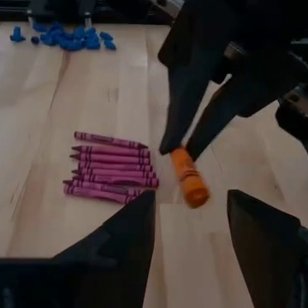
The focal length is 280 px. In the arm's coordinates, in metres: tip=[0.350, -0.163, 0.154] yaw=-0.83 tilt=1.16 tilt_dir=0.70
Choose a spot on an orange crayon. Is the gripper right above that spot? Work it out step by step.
Orange crayon: pixel (189, 176)
Going straight down, the gripper lands at: (196, 204)
Offset right in the image ≈ -0.005 m
Offset up in the image ≈ 0.000 m
Image right, in the arm's axes = (cos(yaw), sin(yaw)) = (cos(-0.83), sin(-0.83)) = (0.675, -0.738)
Image up, in the arm's axes = (-sin(yaw), cos(yaw)) = (0.738, 0.675)
Move = offset right · image right + offset up · image up = -0.005 · (0.675, -0.738) + 0.000 · (0.738, 0.675) = (-0.003, 0.004) m
Goal = tip + move = (0.350, -0.163) + (-0.003, 0.004) = (0.347, -0.159) m
Distance to move = √((-0.003)² + 0.004²) = 0.005 m
Lined up (within 0.02 m)? 0.005 < 0.02, so yes
